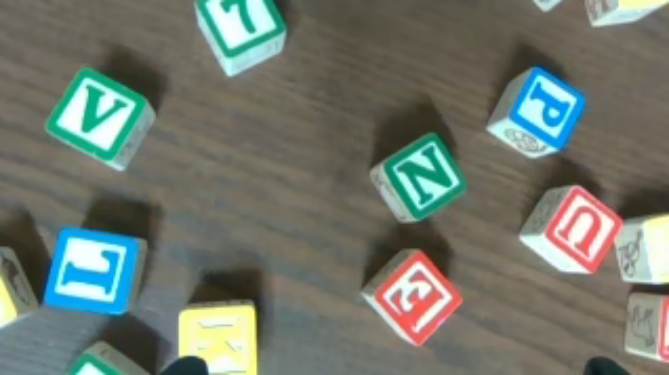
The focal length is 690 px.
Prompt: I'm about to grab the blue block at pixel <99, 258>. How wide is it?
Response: 3.2 cm

